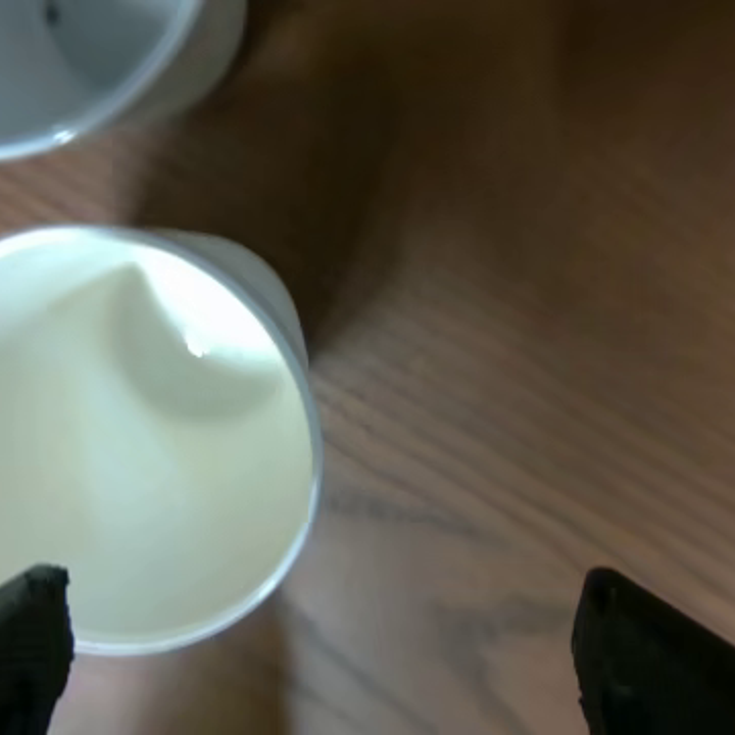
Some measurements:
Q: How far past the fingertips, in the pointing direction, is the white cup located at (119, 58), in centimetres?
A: 11.4 centimetres
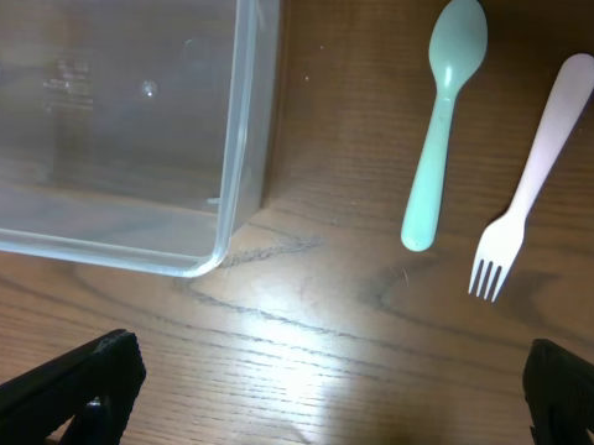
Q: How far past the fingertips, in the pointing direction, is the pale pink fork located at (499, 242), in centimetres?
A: 16.0 centimetres
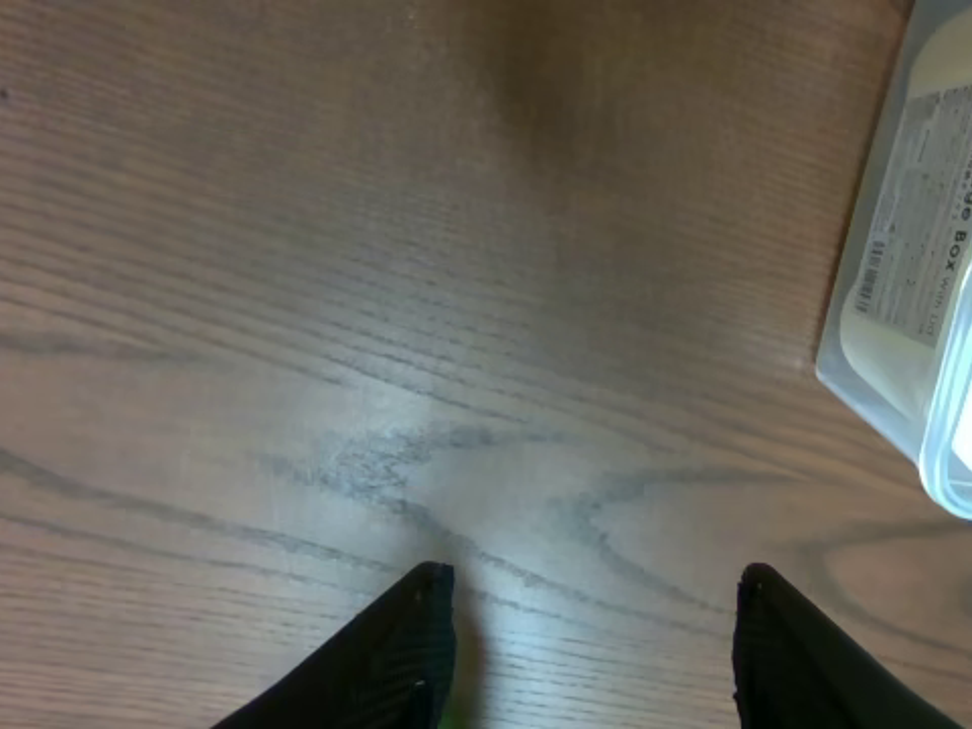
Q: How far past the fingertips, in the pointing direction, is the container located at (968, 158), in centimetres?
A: 13.0 centimetres
